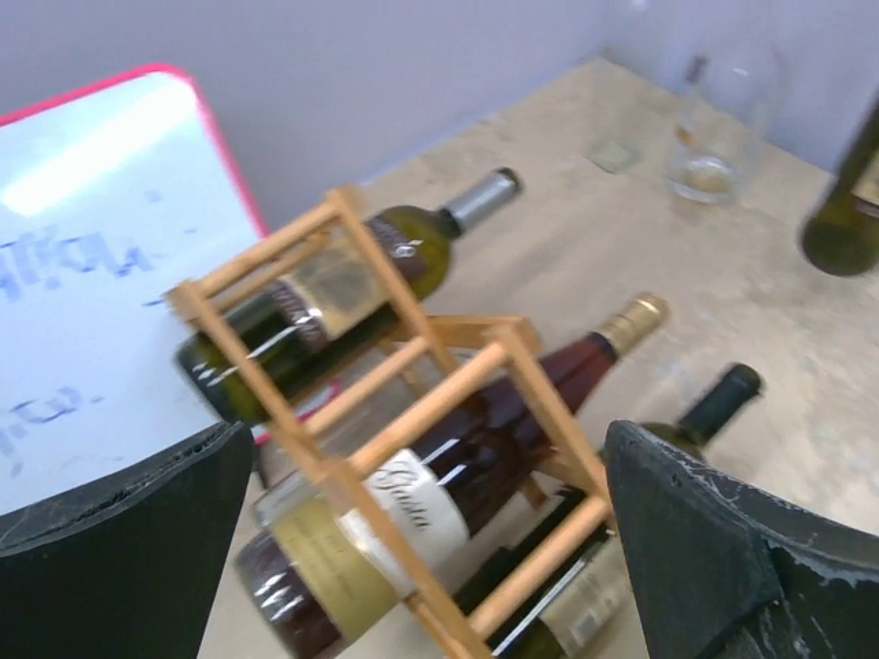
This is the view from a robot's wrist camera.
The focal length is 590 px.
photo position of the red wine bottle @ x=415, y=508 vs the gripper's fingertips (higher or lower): lower
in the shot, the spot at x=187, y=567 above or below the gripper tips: below
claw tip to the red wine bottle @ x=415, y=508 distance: 0.167 m
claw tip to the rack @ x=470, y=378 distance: 0.139 m
